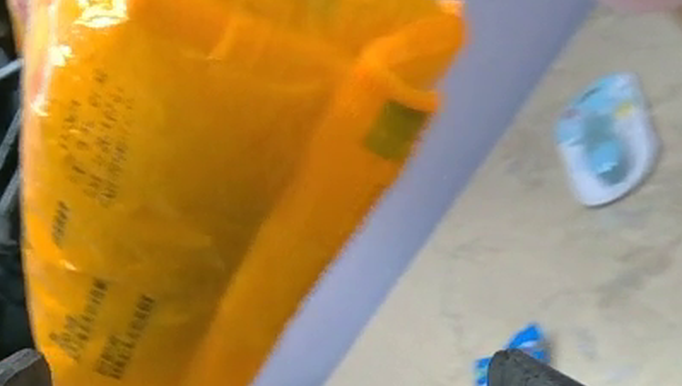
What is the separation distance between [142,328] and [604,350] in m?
0.40

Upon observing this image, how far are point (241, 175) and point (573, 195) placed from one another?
0.53m

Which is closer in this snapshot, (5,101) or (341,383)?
(5,101)

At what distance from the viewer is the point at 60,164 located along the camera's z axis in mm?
154

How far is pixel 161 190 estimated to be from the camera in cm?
15.1

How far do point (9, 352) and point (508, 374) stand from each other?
287mm

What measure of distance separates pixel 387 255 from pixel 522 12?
0.29m

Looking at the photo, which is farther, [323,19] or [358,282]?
[358,282]

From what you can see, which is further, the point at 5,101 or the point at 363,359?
the point at 363,359

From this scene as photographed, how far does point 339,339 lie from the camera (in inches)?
31.38

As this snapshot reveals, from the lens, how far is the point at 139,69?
140 millimetres

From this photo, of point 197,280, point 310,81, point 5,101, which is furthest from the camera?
point 5,101

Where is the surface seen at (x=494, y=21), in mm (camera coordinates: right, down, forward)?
(157, -175, 815)

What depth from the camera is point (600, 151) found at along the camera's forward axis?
61.9cm

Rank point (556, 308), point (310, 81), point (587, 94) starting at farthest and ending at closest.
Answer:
point (587, 94) > point (556, 308) > point (310, 81)

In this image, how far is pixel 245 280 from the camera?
0.16 m

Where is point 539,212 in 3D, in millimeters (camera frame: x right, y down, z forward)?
(169, 19, 661)

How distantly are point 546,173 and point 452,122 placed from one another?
150 millimetres

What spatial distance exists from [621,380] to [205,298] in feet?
1.26

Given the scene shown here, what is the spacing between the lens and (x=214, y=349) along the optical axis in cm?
17.5

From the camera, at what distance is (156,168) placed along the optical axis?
148 millimetres

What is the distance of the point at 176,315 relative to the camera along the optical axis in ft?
0.56

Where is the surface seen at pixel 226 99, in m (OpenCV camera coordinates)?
(-0.022, -0.017, 0.142)
